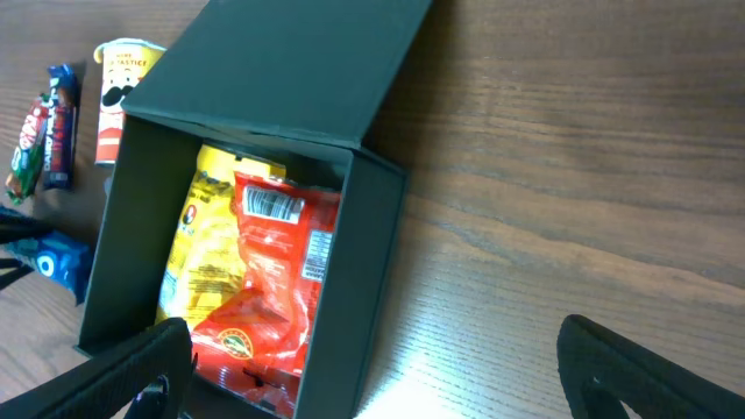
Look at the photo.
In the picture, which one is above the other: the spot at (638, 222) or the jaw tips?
the spot at (638, 222)
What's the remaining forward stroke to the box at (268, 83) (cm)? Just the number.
17.3
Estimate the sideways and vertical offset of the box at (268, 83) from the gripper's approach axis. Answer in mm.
64 left; 44 up
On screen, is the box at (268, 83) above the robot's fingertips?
yes
